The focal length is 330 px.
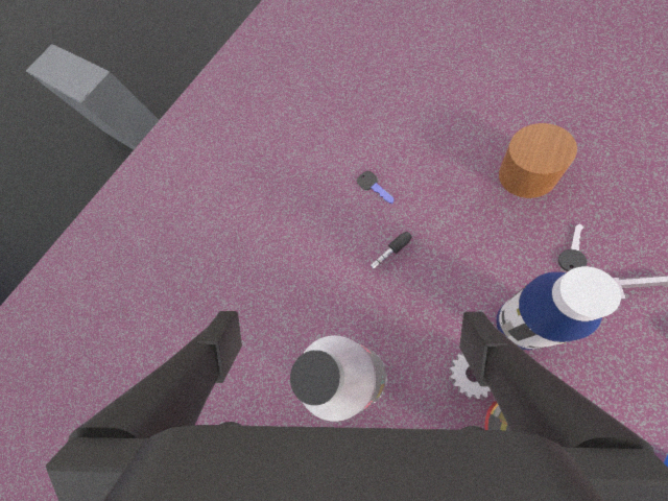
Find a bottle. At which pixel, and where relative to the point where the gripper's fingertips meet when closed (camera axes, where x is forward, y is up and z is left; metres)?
[327, 378], offset (0.087, -0.049, 0.009)

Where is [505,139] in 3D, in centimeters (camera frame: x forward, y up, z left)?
(38.2, 12.8, -19.8)

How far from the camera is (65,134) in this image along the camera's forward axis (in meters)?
1.863

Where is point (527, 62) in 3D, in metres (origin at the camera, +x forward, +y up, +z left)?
(0.411, 0.234, -0.240)

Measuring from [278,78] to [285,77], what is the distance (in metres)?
0.012

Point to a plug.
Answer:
(394,247)

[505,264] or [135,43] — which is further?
[135,43]

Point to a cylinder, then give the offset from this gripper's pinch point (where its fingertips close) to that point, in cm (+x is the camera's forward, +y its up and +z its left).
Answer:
[537, 160], offset (21.4, 11.0, -18.9)

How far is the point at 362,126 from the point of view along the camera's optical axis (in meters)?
0.436

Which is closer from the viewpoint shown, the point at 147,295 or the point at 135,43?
the point at 147,295

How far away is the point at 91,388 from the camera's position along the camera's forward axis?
396mm

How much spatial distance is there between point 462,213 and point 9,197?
237.4cm

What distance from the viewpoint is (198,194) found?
18.16 inches

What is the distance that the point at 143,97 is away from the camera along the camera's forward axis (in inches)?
71.33

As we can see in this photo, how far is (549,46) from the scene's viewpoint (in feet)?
1.348

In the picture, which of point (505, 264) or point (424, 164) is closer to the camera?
point (505, 264)

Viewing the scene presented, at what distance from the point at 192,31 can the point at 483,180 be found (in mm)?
2182

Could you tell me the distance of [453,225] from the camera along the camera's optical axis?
36.1cm

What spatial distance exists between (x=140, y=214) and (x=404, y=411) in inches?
16.97

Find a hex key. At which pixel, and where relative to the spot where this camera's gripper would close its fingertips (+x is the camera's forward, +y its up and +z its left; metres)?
[640, 282], offset (0.194, -0.004, -0.268)

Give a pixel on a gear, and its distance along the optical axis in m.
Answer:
(463,381), 0.291 m

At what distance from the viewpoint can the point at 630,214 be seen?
1.061ft
